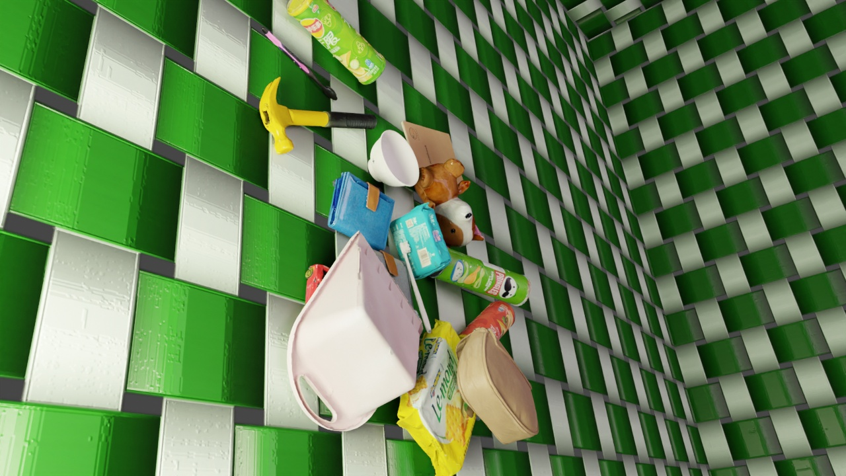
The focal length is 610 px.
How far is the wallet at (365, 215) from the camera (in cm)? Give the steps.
Edge pixels: (332, 196), (390, 223)
True size ≈ 11.3 cm
Size in pixels = √((390 - 332)² + (223 - 196)²) = 64 px
Distance from the camera = focal length × true size / size in pixels = 610 × 11.3 / 64 = 107.7 cm
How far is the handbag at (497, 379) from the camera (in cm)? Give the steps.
Edge pixels: (461, 338), (532, 437)
True size ≈ 21.4 cm
Size in pixels = √((532 - 461)² + (437 - 338)²) = 122 px
Distance from the camera = focal length × true size / size in pixels = 610 × 21.4 / 122 = 107.0 cm
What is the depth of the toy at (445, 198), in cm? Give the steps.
Edge pixels: (435, 163), (462, 246)
True size ≈ 18.6 cm
Size in pixels = √((462 - 435)² + (246 - 163)²) = 87 px
Distance from the camera = focal length × true size / size in pixels = 610 × 18.6 / 87 = 130.4 cm
